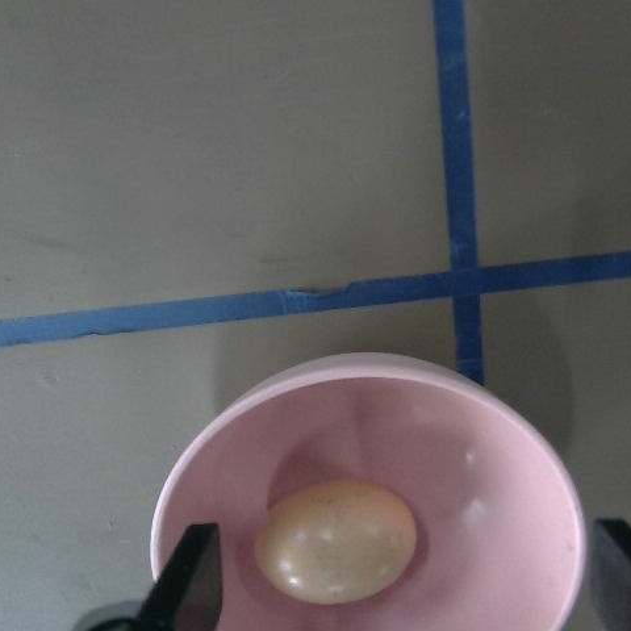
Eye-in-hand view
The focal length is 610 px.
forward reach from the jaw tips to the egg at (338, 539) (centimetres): 5
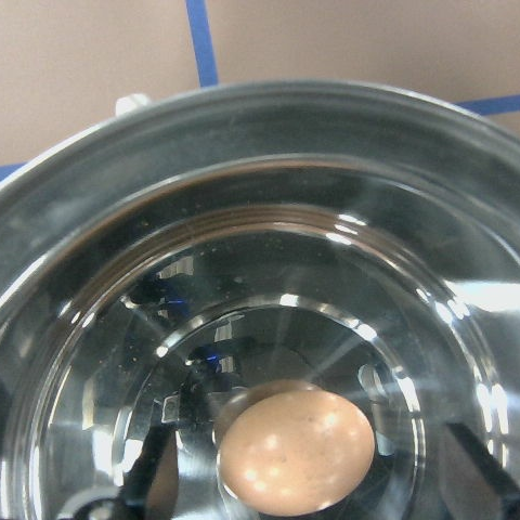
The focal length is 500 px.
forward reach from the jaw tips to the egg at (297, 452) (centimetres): 2
